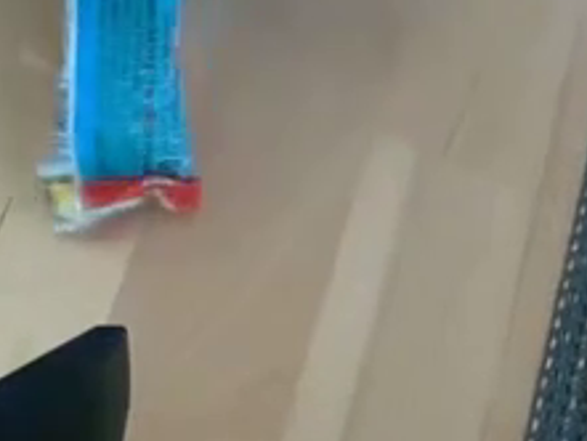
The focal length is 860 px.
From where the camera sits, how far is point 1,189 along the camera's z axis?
0.653 ft

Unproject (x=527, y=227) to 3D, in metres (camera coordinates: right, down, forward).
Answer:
(0.060, 0.002, 0.224)

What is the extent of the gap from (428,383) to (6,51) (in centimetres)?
13.1

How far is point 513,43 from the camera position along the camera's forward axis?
237 millimetres

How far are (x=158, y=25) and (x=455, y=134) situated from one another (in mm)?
81

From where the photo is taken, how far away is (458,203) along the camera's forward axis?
22.2cm

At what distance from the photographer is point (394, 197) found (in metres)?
0.219

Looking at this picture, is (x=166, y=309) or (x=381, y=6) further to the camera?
(x=381, y=6)

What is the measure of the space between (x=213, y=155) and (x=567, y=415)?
0.108m

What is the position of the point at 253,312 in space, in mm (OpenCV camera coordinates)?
(-10, 22, 204)

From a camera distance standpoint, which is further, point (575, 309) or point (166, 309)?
point (575, 309)

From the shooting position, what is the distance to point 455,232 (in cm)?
22.0

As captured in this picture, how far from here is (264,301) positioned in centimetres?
20.5

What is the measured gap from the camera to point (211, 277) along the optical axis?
0.204 meters

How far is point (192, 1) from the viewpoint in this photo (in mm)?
221

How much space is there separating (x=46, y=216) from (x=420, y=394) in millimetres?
98

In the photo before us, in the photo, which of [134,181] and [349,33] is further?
[349,33]

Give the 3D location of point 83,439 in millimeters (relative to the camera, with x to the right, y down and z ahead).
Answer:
(-22, 23, 90)

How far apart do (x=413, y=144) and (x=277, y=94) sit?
0.037 metres

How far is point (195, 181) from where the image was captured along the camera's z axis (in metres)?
0.207

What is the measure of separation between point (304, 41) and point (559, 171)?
2.98 inches
